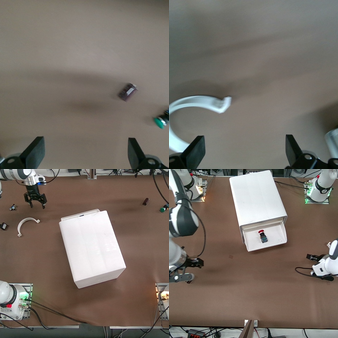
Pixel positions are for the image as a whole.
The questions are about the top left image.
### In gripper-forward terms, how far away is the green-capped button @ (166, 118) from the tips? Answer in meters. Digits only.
0.266

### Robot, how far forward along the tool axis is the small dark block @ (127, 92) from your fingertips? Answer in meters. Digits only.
0.259

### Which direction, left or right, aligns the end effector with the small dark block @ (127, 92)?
right

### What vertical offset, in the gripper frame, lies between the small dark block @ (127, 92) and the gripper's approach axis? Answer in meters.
up: 0.019

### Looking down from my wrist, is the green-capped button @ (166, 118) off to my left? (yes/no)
no

